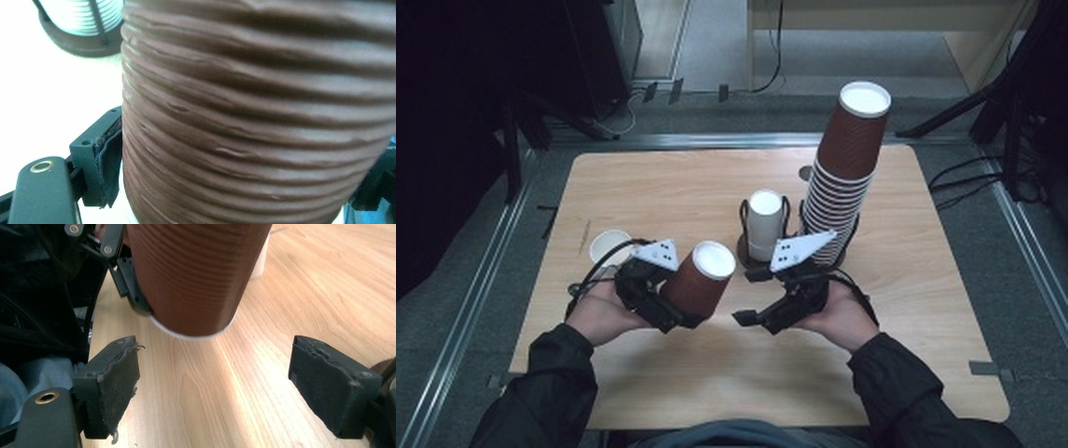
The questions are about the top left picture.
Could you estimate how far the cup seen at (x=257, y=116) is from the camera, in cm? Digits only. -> 4.6
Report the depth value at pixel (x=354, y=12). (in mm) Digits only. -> 39
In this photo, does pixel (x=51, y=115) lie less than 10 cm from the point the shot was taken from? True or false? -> False
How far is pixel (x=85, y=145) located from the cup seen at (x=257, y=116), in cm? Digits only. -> 5.9
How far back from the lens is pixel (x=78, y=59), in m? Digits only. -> 0.211
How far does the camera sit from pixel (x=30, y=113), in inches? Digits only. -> 7.2
